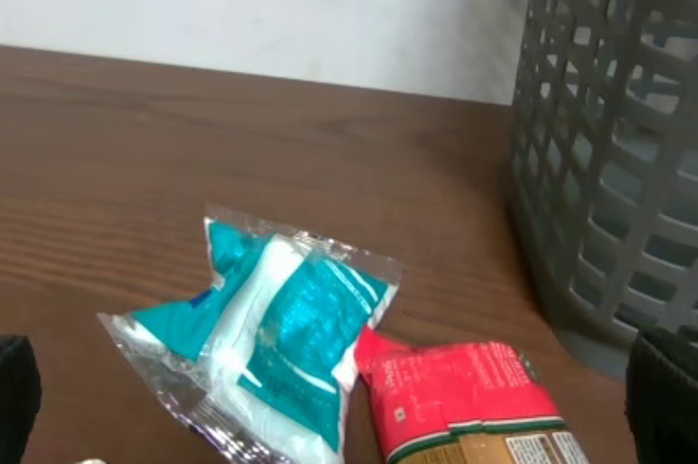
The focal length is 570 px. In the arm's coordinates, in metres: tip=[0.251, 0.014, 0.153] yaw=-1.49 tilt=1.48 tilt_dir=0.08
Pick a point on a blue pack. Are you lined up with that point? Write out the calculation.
Blue pack: at (268, 334)
Spot straight below the gripper: below the picture
Error right in the picture ≈ -0.008 m
Error up in the picture ≈ 0.112 m
Picture right, in the arm's axes = (cos(yaw), sin(yaw)) = (cos(-1.49), sin(-1.49)) = (0.081, -0.997)
Picture up, in the arm's axes = (-sin(yaw), cos(yaw)) = (0.997, 0.081)
Move = error right × picture right + error up × picture up = -0.008 × (0.081, -0.997) + 0.112 × (0.997, 0.081) = (0.111, 0.017) m
New position = tip + move = (0.251, 0.014) + (0.111, 0.017) = (0.362, 0.031) m
Length of the move = √(0.111² + 0.017²) = 0.112 m
Lined up (within 0.02 m)? 0.112 ≥ 0.02, so no
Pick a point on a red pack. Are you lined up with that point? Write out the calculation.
Red pack: at (472, 405)
Spot straight below the gripper: below the picture
Error right in the picture ≈ 0.082 m
Error up in the picture ≈ 0.093 m
Picture right, in the arm's axes = (cos(yaw), sin(yaw)) = (cos(-1.49), sin(-1.49)) = (0.081, -0.997)
Picture up, in the arm's axes = (-sin(yaw), cos(yaw)) = (0.997, 0.081)
Move = error right × picture right + error up × picture up = 0.082 × (0.081, -0.997) + 0.093 × (0.997, 0.081) = (0.099, -0.074) m
New position = tip + move = (0.251, 0.014) + (0.099, -0.074) = (0.350, -0.060) m
Length of the move = √(0.099² + (-0.074)²) = 0.124 m
Lined up (within 0.02 m)? 0.124 ≥ 0.02, so no
